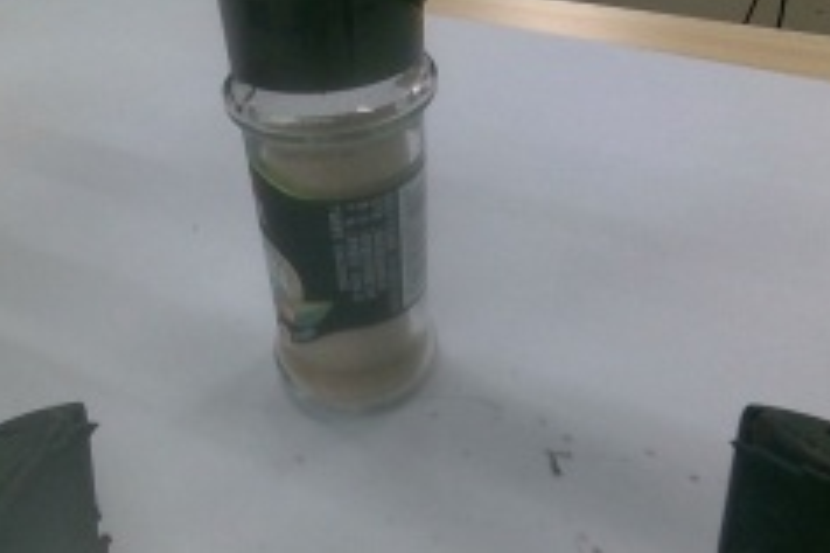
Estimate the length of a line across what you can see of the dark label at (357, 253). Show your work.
Physical size ~ 3.3 cm
Edges: (267, 257), (421, 251)
Size in the image = sqrt((421 - 267)**2 + (257 - 251)**2) = 154 px
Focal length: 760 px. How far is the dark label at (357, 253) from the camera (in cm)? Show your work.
Depth = focal length * physical size / size in the image = 760 * 3.3 / 154 = 16.3 cm
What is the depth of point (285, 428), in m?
0.190
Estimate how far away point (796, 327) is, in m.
0.198
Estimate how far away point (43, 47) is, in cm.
40.5
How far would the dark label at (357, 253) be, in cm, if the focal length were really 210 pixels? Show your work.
Depth = focal length * physical size / size in the image = 210 * 3.3 / 154 = 4.5 cm
